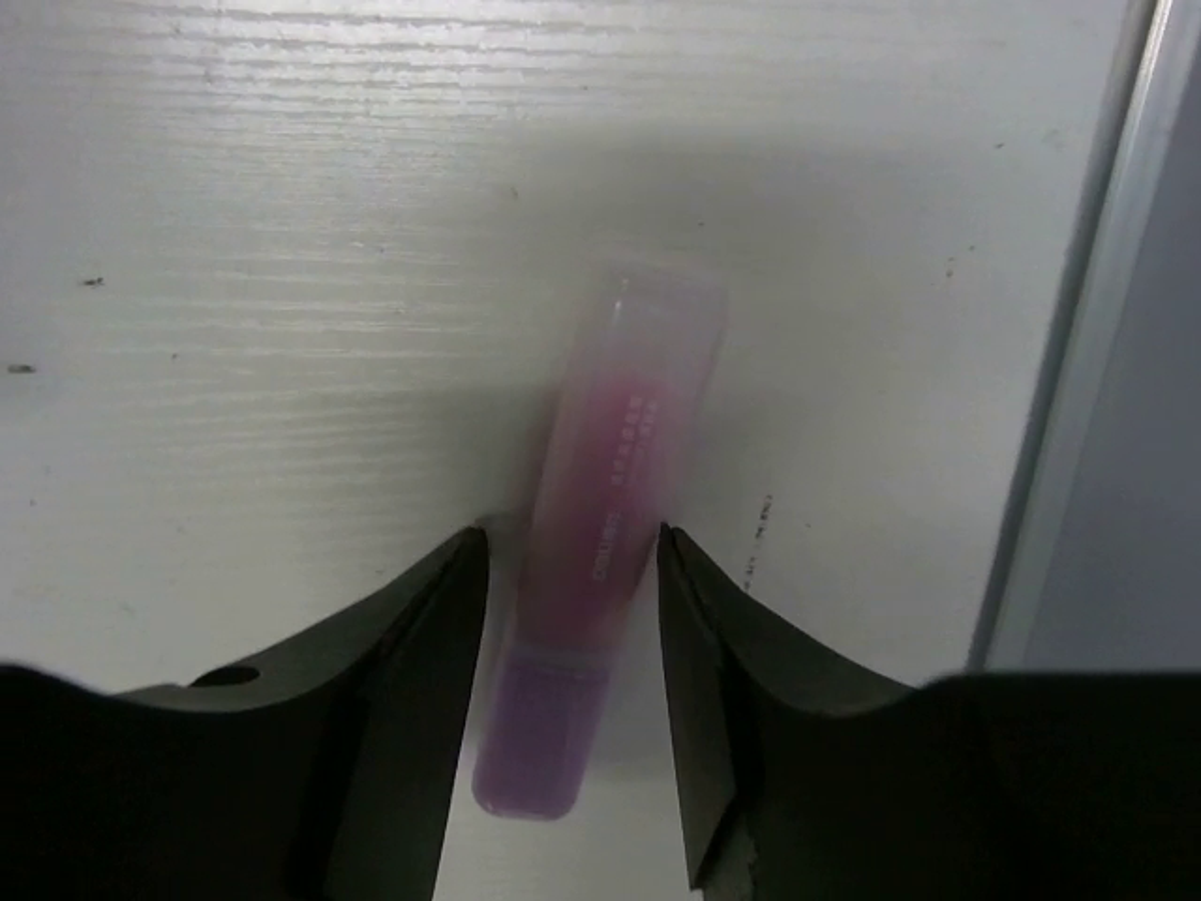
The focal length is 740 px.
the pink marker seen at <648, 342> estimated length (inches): 5
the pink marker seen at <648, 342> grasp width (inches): 1
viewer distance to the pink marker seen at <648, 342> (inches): 5
